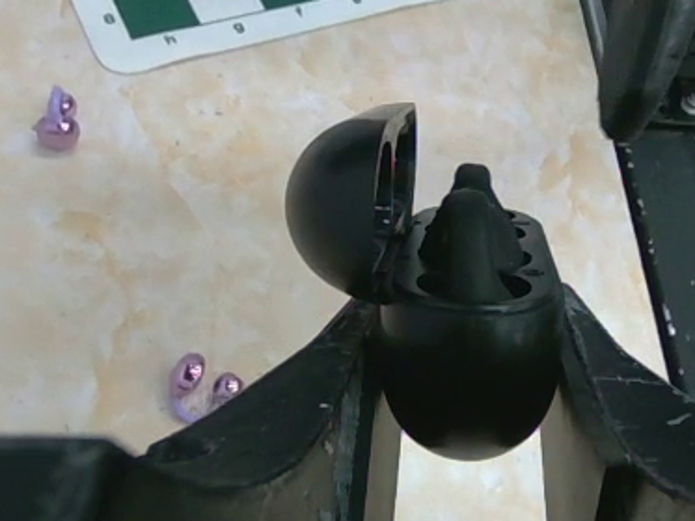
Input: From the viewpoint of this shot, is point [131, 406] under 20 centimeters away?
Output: No.
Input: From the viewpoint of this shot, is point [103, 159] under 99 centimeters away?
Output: Yes.
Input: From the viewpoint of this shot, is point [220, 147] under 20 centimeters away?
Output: No.
